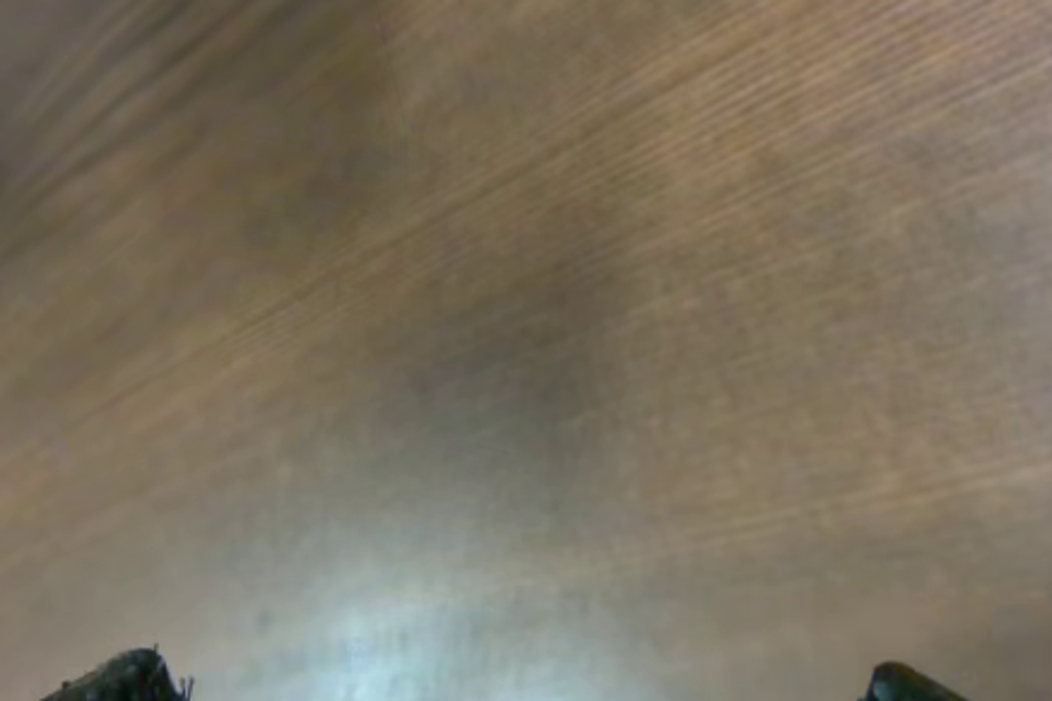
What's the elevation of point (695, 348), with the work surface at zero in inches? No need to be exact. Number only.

0

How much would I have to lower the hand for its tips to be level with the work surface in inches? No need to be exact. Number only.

4

